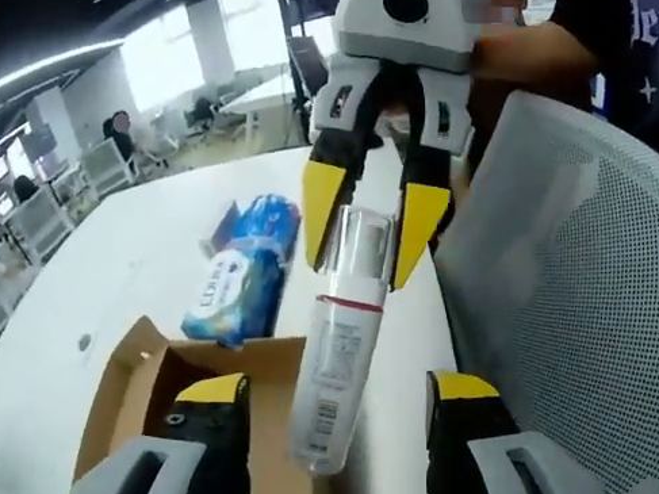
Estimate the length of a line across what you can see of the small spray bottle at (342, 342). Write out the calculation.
Actual size ≈ 2.5 cm
Edge pixels: (309, 334), (372, 349)
Size in the image = √((372 - 309)² + (349 - 334)²) = 65 px
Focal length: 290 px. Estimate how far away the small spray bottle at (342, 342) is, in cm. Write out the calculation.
Distance from the camera = focal length × actual size / size in the image = 290 × 2.5 / 65 = 11.2 cm
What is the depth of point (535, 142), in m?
0.207
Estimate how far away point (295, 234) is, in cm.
49.6
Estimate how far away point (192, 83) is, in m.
4.034
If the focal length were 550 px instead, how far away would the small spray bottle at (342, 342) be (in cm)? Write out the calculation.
Distance from the camera = focal length × actual size / size in the image = 550 × 2.5 / 65 = 21.2 cm
